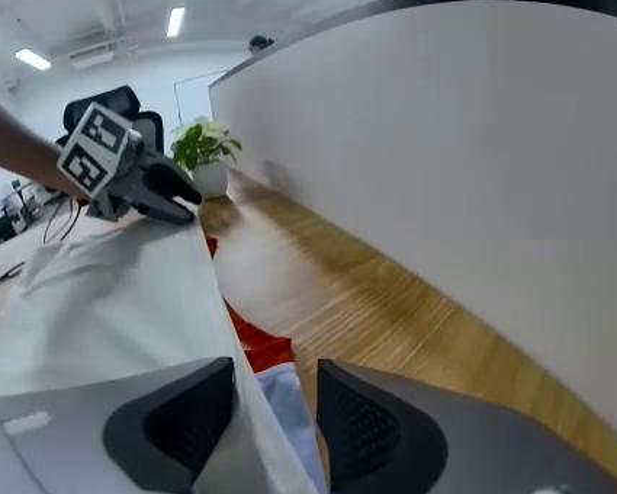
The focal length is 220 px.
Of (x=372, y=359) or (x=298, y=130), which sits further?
(x=298, y=130)

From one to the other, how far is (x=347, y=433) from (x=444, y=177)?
0.607 feet

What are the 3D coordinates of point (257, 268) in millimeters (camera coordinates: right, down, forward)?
(-54, 22, 227)

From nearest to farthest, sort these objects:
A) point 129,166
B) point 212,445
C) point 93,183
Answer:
point 212,445
point 93,183
point 129,166

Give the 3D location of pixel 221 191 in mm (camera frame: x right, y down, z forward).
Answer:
(-169, -112, 402)

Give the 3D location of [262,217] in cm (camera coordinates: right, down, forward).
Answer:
(-7.0, -4.6, 32.5)

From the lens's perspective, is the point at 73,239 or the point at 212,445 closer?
the point at 212,445

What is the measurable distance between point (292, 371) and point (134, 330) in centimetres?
12.0

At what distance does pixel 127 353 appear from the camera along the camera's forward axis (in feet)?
0.376

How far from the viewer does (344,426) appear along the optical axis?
0.073 m

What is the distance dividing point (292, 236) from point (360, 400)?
8.96 inches

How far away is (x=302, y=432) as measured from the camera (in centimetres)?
10.0

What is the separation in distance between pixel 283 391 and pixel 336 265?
0.460 feet

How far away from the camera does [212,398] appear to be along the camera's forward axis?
7.3 cm

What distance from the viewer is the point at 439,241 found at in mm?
188

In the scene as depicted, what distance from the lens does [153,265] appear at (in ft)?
0.568

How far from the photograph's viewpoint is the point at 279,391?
4.60 inches

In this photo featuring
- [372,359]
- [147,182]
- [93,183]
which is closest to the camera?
[372,359]

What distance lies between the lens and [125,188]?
222 mm

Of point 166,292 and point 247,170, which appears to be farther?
point 247,170

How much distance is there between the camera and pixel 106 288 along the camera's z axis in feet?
0.487

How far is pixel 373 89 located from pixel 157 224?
1.093 ft

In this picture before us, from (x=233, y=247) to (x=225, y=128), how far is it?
24.4 centimetres
